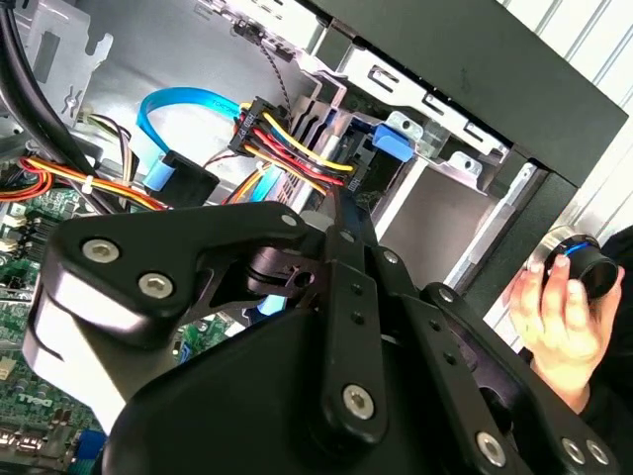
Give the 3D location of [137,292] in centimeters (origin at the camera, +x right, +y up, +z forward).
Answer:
(-3.0, -1.0, 6.7)

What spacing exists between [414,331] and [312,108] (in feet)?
0.600

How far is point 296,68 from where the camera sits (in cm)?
29.2

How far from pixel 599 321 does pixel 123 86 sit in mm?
468

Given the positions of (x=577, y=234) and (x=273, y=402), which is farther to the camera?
(x=577, y=234)

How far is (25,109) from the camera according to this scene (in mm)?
168

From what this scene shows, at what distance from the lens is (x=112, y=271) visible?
0.222 ft

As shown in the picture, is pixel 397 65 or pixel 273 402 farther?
pixel 397 65

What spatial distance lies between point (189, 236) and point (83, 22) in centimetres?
19.3

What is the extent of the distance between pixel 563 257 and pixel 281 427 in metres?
0.404

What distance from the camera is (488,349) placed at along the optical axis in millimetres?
103

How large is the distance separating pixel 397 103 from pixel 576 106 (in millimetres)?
76

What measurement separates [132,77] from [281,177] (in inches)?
5.60

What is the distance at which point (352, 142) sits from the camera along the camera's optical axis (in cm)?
17.0

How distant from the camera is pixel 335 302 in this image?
0.084 meters

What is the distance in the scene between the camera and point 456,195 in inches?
9.27

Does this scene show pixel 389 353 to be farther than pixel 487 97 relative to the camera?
No

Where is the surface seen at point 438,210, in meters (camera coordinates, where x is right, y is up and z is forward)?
(0.078, 0.016, 0.249)

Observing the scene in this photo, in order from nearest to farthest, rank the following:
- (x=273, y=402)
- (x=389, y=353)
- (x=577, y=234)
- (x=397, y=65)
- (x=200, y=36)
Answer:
1. (x=273, y=402)
2. (x=389, y=353)
3. (x=397, y=65)
4. (x=200, y=36)
5. (x=577, y=234)

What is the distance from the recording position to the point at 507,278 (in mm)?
184

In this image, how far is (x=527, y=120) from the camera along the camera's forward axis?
0.157m

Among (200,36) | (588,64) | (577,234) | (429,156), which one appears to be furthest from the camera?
(577,234)

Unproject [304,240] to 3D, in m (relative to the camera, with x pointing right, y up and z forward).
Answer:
(-0.003, -0.002, 0.115)
